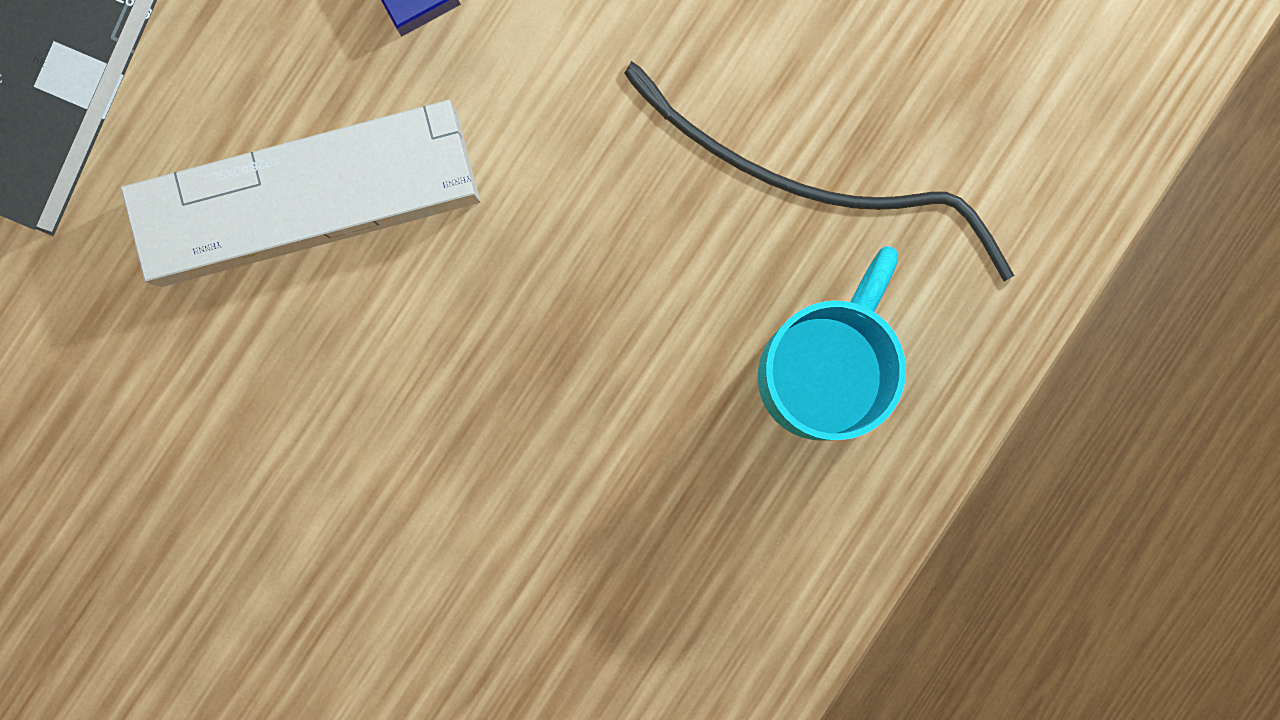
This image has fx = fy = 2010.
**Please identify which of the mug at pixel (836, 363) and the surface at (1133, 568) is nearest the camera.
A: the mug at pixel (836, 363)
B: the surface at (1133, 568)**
A

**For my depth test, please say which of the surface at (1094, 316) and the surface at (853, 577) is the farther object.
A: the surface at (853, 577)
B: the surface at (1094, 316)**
B

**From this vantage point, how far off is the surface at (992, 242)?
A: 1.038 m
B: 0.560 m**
A

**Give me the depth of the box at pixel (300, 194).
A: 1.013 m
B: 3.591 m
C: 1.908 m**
A

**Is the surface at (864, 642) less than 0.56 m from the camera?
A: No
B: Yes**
A

